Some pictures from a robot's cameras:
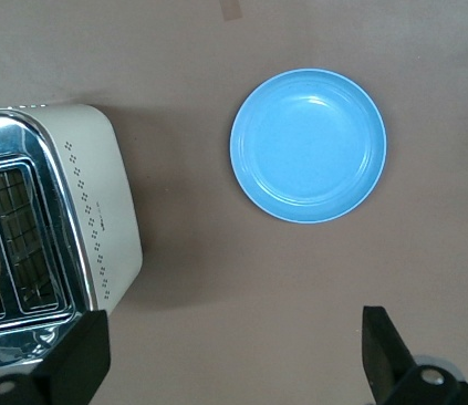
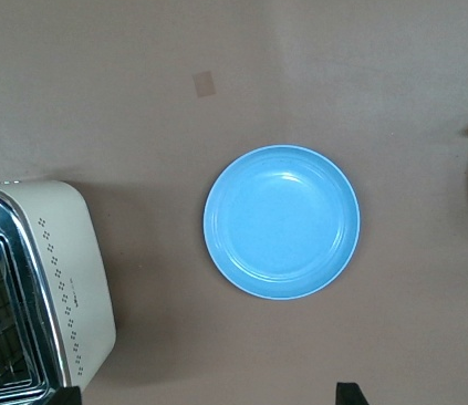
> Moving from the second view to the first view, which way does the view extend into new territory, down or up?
down
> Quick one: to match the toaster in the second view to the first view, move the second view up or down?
up
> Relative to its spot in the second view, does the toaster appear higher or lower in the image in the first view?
higher
